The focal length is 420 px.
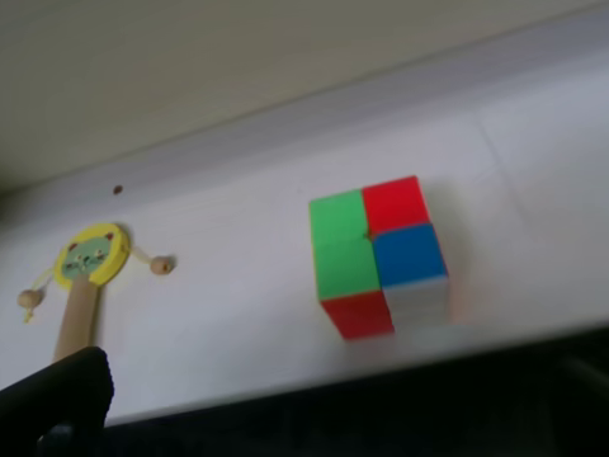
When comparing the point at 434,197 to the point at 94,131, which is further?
the point at 94,131

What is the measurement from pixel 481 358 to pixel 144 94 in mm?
276

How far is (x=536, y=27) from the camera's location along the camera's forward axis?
0.30 meters

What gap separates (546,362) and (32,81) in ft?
1.13

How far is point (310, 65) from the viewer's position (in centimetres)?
30.3

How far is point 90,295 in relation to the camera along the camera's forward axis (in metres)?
0.26

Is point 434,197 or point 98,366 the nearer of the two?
point 98,366

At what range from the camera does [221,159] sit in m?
0.31

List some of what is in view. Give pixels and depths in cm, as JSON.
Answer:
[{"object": "cube", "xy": [381, 255], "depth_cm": 17.2}, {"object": "rattle drum", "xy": [89, 272], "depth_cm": 26.7}]

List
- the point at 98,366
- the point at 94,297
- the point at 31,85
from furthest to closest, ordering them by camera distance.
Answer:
the point at 31,85 → the point at 94,297 → the point at 98,366

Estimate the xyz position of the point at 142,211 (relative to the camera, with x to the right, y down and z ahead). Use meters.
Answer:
(-0.117, -0.012, 0.301)

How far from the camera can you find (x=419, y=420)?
182 mm

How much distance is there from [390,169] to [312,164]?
0.05 metres

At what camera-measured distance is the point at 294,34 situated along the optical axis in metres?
0.28

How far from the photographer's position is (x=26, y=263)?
0.30 metres

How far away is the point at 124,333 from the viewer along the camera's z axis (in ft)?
0.80

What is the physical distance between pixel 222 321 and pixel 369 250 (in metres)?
0.10

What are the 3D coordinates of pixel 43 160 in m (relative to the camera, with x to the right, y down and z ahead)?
(-0.209, -0.054, 0.334)
